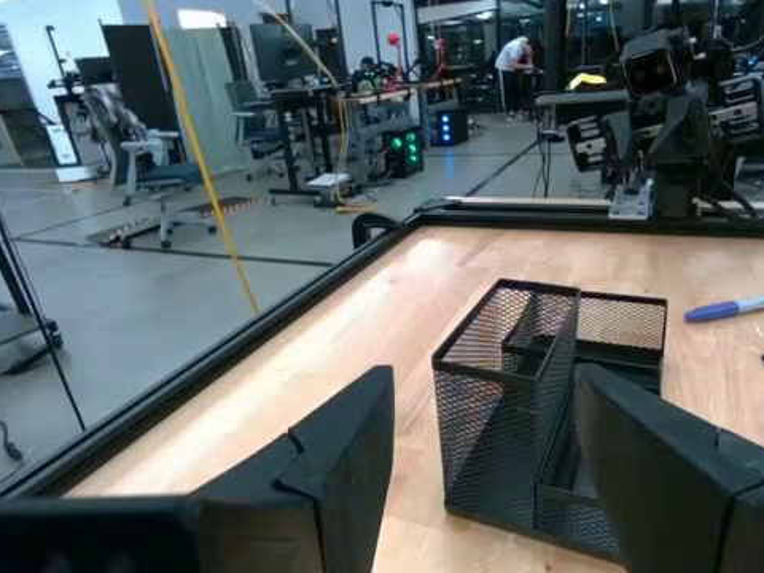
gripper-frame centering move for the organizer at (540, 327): Right: 5.8cm and down: 7.8cm.
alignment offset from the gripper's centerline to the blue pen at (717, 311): Right: 24.8cm and down: 12.0cm.
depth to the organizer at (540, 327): 32.8cm.
